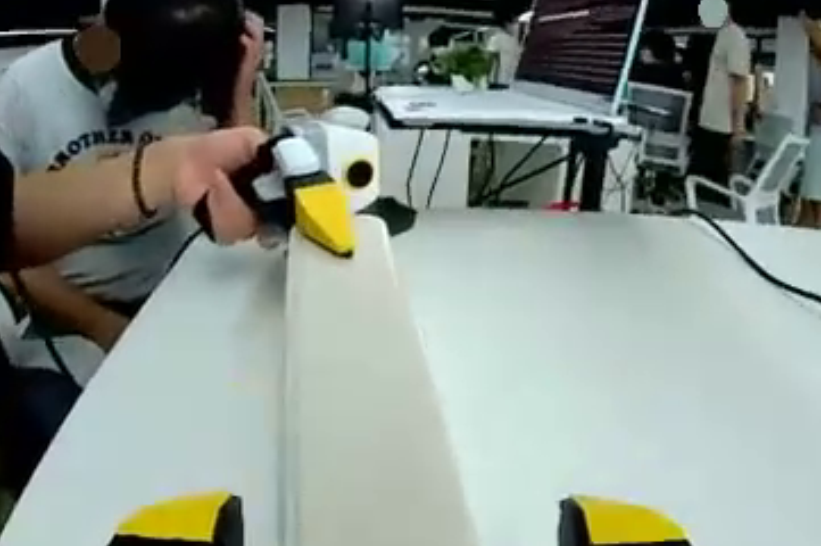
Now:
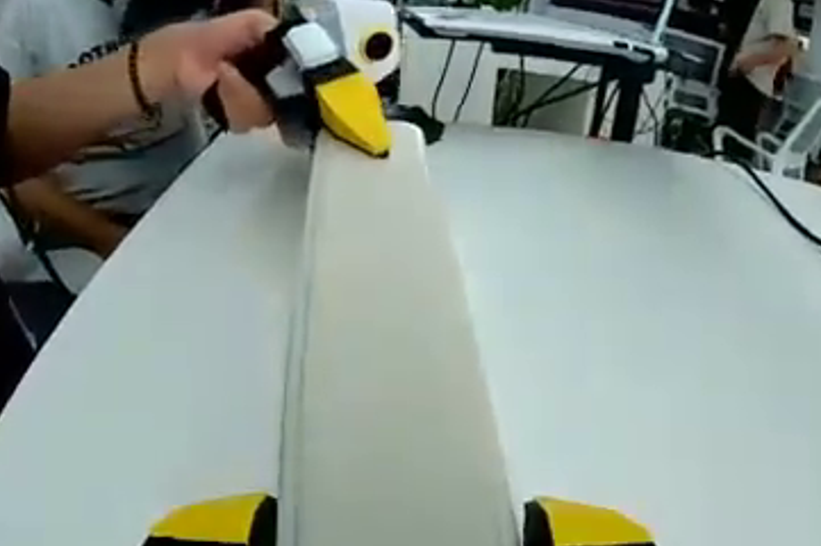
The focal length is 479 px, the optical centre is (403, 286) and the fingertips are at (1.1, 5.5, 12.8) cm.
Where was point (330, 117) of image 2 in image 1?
[304, 217]
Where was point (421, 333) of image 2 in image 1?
[397, 420]
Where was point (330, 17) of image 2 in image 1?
[316, 133]
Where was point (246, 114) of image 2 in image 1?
[231, 221]
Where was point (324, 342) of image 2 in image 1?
[311, 433]
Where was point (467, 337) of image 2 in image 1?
[437, 419]
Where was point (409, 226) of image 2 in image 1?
[384, 326]
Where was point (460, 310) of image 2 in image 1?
[429, 396]
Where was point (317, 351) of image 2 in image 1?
[306, 441]
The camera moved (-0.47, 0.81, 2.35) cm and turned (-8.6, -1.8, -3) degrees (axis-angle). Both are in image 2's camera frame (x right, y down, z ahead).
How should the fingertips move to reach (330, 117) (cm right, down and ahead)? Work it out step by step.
In image 1: (304, 217)
Lens distortion: too large to triangulate
Depth ≈ 23.0 cm
Right of the camera ≈ -3.7 cm
Down from the camera ≈ -8.6 cm
Offset = (right, down, depth) - fingertips = (-3.7, -8.6, 23.0) - (1.1, 5.5, 12.8) = (-4.8, -14.1, 10.2) cm
Between the fingers? no
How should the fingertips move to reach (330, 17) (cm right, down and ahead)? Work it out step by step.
In image 1: (316, 133)
Lens distortion: too large to triangulate
Depth ≈ 23.7 cm
Right of the camera ≈ -4.1 cm
Down from the camera ≈ -15.2 cm
Offset = (right, down, depth) - fingertips = (-4.1, -15.2, 23.7) - (1.1, 5.5, 12.8) = (-5.2, -20.7, 10.9) cm
Between the fingers? no
